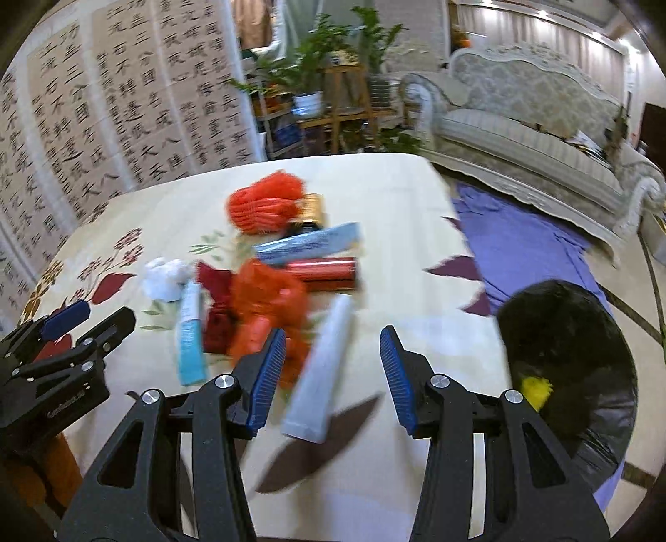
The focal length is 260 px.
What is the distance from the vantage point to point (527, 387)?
0.867 ft

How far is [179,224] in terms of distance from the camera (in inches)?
11.94

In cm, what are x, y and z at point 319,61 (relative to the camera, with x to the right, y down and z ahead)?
(-7.2, -108.4, 101.9)

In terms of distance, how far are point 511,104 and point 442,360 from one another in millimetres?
2111

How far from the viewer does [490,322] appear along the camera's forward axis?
155mm

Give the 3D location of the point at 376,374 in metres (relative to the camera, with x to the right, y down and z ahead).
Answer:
(0.026, 0.063, 0.145)

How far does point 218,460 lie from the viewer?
1.74 inches

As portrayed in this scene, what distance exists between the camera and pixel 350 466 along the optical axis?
10.7 cm

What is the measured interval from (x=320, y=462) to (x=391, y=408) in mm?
51

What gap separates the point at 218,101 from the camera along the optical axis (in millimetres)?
864

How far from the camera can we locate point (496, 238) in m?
1.089

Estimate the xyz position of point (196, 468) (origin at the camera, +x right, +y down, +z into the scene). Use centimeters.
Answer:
(-3.2, 4.7, 4.0)

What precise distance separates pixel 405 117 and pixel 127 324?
300.3cm

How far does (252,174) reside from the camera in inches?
15.04

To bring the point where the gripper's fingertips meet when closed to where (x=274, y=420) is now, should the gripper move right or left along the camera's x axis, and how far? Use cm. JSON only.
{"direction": "left", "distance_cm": 3.6}

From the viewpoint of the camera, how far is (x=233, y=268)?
0.227m

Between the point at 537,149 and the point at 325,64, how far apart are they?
1227mm

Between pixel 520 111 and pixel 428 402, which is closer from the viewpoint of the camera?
pixel 428 402

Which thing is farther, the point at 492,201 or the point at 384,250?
the point at 492,201

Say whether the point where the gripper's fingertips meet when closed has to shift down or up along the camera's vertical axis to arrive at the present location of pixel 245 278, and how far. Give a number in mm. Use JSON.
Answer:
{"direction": "up", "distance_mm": 31}

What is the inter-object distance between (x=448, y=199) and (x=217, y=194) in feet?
1.049

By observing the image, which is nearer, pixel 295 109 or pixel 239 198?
pixel 239 198

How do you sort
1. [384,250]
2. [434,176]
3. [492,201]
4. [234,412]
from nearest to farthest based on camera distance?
[234,412] → [384,250] → [434,176] → [492,201]

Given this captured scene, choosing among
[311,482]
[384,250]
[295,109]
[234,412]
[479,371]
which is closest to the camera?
[234,412]

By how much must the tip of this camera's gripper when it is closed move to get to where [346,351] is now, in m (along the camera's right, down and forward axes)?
(0.007, 0.016, 0.029)

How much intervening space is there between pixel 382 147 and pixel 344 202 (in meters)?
1.339

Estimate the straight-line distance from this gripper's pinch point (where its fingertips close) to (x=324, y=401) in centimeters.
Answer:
3.9
